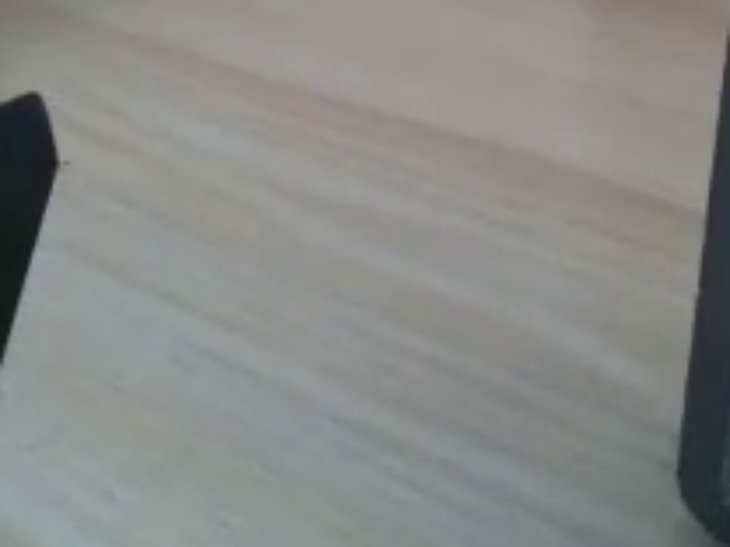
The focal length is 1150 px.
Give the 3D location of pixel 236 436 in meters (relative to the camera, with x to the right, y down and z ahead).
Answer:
(-0.023, 0.029, 0.213)

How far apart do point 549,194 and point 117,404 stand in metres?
0.108

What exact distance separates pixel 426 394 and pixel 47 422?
0.235ft

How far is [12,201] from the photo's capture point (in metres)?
0.111

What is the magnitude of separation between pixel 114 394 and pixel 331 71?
13.5 cm

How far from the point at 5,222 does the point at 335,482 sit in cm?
10.6

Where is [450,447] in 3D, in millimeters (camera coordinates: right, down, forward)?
(15, 31, 206)

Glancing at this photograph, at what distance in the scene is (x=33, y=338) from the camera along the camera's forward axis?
241mm

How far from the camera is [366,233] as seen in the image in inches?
10.28

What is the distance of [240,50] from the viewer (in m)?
0.342

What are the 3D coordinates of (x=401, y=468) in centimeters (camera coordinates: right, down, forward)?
(0.7, 3.4, 20.3)

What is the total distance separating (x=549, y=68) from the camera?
0.310 m

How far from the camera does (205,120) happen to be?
0.308 meters

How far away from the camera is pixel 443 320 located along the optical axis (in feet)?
0.767

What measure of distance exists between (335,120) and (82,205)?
0.068 meters

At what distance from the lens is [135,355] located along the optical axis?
0.234 metres

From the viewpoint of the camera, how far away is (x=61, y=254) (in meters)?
0.264
